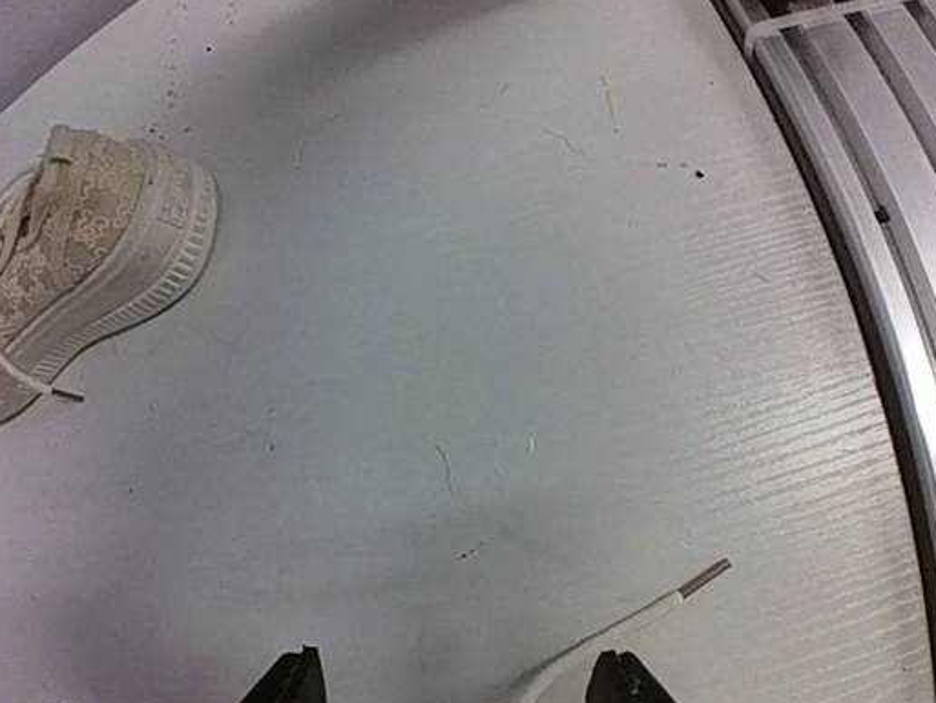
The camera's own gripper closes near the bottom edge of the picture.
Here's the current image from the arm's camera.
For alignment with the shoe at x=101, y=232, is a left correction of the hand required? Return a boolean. true
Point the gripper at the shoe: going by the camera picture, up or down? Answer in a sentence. Aiming the end effector at the shoe requires, in the camera image, a move up.
